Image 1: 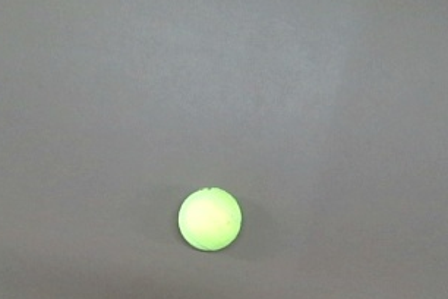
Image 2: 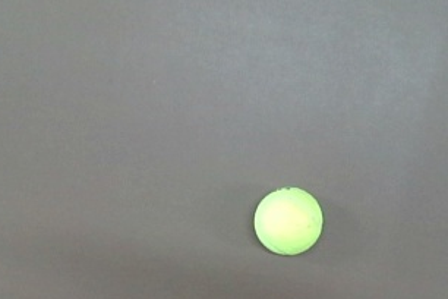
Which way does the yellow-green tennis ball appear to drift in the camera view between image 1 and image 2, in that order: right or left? right
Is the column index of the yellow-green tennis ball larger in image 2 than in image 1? yes
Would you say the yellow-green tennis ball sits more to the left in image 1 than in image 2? yes
